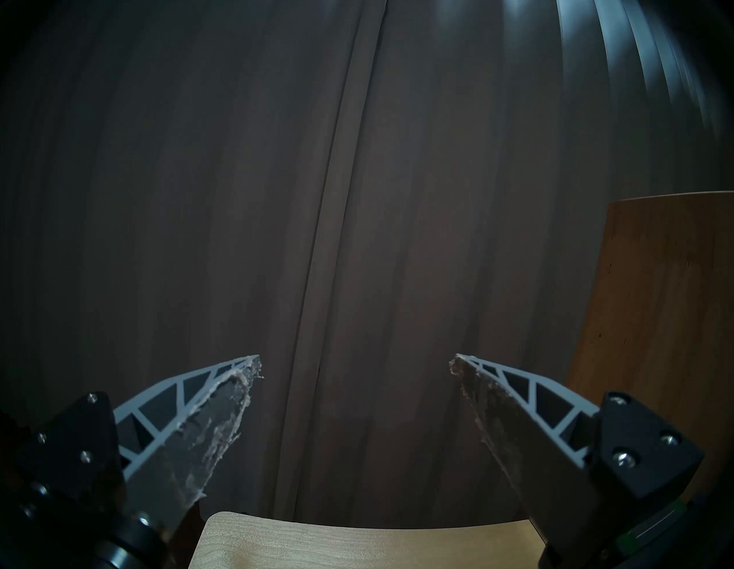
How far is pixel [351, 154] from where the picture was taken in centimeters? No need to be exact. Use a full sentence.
Seen from the camera, pixel [351, 154] lies at a depth of 74 centimetres.
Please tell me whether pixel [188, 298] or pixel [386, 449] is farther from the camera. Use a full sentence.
Of pixel [188, 298] and pixel [386, 449], the one sitting further away is pixel [386, 449].
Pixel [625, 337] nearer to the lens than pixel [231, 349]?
yes
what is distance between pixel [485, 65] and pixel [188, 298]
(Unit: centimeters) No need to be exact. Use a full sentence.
The Euclidean distance from pixel [485, 65] to pixel [188, 298] measures 113 centimetres.
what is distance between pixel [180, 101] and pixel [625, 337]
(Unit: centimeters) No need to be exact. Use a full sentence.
The Euclidean distance from pixel [180, 101] to pixel [625, 337] measures 106 centimetres.
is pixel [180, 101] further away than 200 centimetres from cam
no
